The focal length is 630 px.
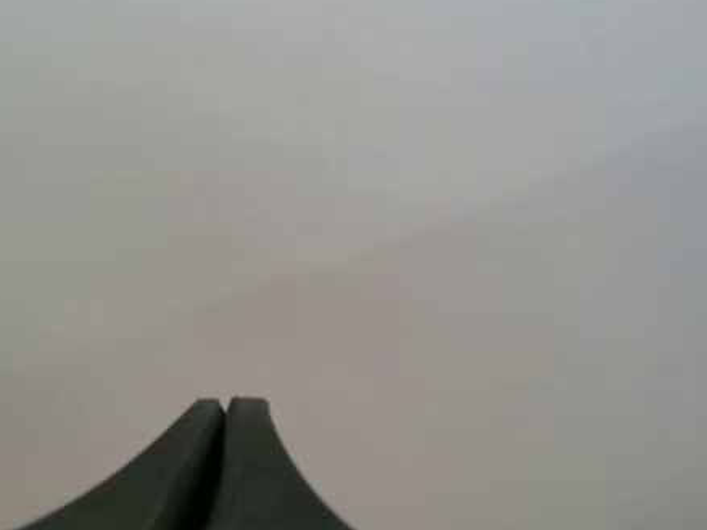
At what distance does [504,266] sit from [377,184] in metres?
0.086

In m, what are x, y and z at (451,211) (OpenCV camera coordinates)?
(0.053, -0.029, 0.346)

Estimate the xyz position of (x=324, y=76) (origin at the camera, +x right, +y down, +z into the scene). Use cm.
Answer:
(-1.5, -9.7, 32.1)

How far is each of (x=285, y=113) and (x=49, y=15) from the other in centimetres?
13.2

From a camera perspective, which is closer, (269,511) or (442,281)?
(269,511)

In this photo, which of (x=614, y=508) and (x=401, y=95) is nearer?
(x=401, y=95)

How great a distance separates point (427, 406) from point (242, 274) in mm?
141

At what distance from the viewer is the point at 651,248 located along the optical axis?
353 millimetres

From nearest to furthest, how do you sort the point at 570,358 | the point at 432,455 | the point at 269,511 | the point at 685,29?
the point at 269,511 < the point at 685,29 < the point at 570,358 < the point at 432,455

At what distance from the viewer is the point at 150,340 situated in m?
0.381

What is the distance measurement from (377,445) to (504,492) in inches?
3.50

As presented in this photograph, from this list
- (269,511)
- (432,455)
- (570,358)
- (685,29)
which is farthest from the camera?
(432,455)

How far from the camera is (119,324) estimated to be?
0.377m

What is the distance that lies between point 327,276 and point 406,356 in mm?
70

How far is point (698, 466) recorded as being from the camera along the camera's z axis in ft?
1.326

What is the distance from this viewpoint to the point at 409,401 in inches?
15.38

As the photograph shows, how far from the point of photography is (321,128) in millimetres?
331

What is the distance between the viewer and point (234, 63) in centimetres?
31.8

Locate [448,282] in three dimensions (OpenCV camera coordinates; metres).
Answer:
(0.053, 0.010, 0.361)

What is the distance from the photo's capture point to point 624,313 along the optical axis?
1.204ft

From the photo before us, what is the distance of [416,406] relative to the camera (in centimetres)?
39.2

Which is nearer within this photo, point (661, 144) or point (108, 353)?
point (661, 144)
